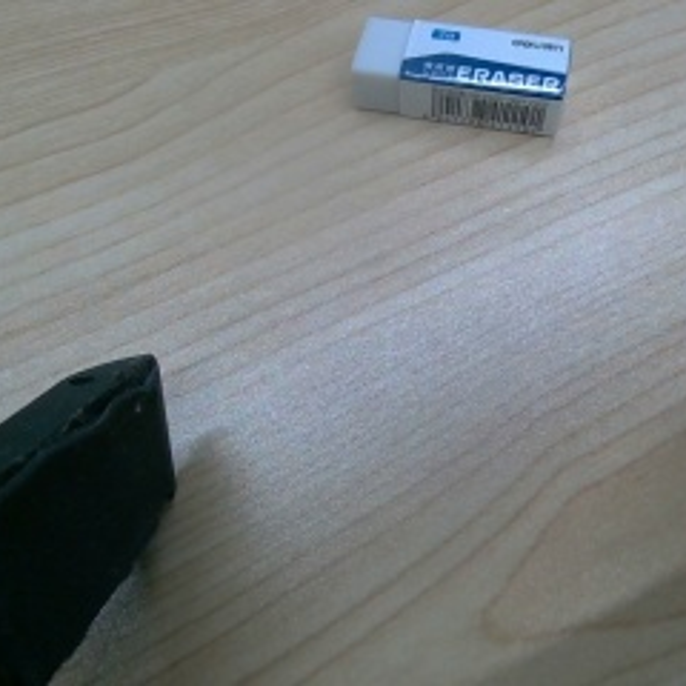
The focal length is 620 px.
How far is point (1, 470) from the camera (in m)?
0.057
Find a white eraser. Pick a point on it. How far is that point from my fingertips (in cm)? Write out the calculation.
Where the fingertips would meet: pixel (465, 378), depth ≈ 11.2 cm
White eraser: pixel (441, 72), depth ≈ 12.1 cm
Ahead = object depth - fingertip depth = 12.1 - 11.2 = 0.9 cm
Right of the fingertips ≈ -0.4 cm
Down from the fingertips ≈ -5.9 cm
Distance = sqrt(ahead^2 + right^2 + down^2) = sqrt(0.9^2 + (-0.4)^2 + (-5.9)^2) = 6.0 cm
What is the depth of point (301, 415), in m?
0.101
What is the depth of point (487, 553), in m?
0.092
